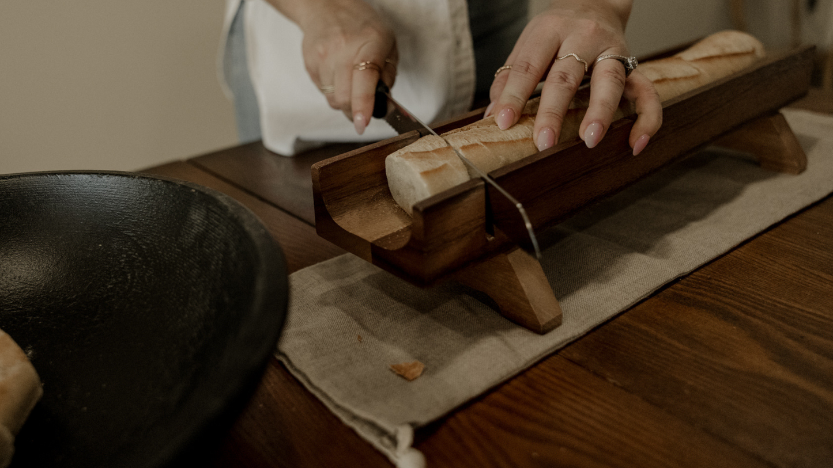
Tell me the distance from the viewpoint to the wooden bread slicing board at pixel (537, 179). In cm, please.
From the viewpoint of this photo, the wooden bread slicing board at pixel (537, 179) is 56.8 cm away.

